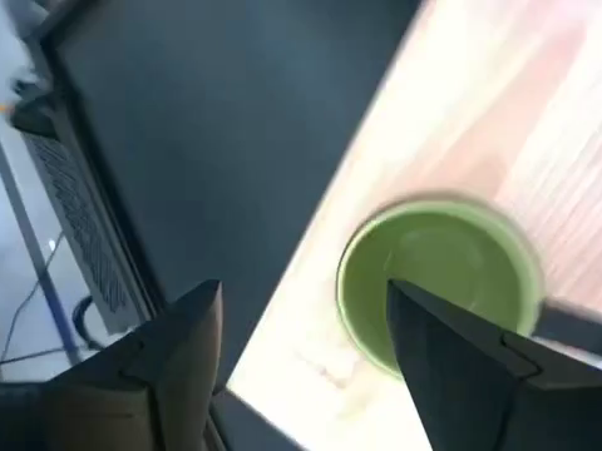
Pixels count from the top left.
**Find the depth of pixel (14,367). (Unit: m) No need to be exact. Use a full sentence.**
Pixel (14,367) is at a depth of 1.73 m.

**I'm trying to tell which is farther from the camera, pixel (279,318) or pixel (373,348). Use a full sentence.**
Between pixel (279,318) and pixel (373,348), the greater distance from the camera belongs to pixel (279,318).

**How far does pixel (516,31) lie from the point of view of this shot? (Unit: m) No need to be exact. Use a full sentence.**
The camera is separated from pixel (516,31) by 0.28 m.

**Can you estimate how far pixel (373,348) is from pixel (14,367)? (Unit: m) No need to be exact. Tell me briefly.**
Straight-line distance, pixel (14,367) to pixel (373,348): 2.12 m.

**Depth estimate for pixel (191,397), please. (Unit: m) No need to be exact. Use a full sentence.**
The image puts pixel (191,397) at a depth of 0.08 m.

